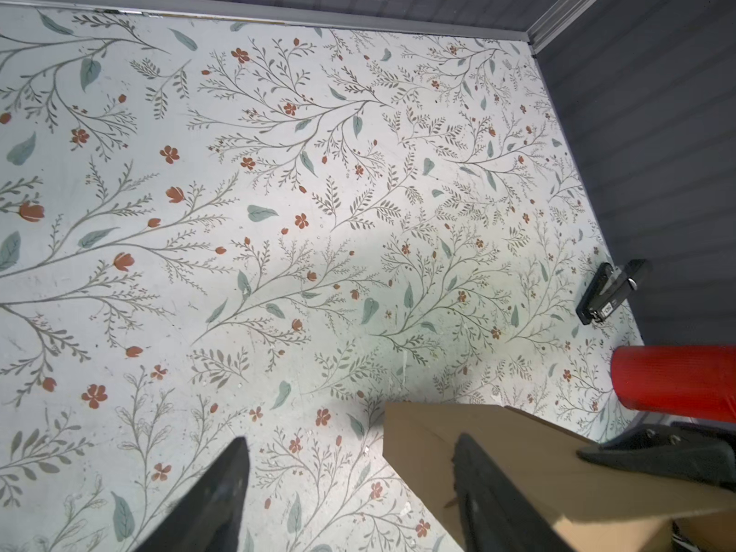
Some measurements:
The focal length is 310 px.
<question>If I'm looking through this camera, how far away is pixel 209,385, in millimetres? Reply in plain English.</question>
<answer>Looking through the camera, pixel 209,385 is about 274 millimetres away.</answer>
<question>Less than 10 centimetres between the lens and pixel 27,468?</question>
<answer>no</answer>
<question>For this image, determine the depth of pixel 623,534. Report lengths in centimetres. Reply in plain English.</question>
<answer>Seen from the camera, pixel 623,534 lies at a depth of 19.9 centimetres.</answer>
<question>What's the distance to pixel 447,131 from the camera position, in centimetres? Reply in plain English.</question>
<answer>The estimated depth of pixel 447,131 from the camera is 49.0 centimetres.</answer>
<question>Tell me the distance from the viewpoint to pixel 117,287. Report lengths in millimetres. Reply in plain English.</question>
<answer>In this image, the depth of pixel 117,287 is roughly 254 millimetres.</answer>
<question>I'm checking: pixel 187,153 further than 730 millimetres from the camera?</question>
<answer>no</answer>
